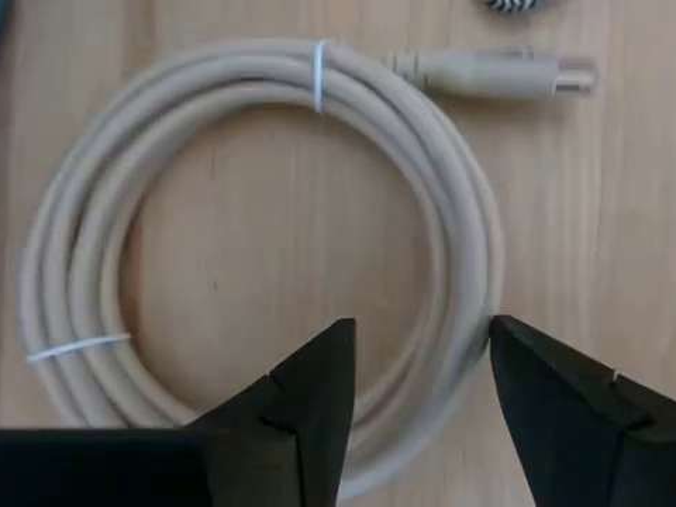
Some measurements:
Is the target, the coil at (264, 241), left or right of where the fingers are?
left
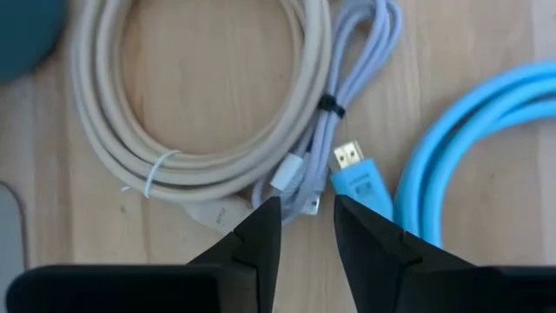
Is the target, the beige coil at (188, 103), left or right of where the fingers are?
left
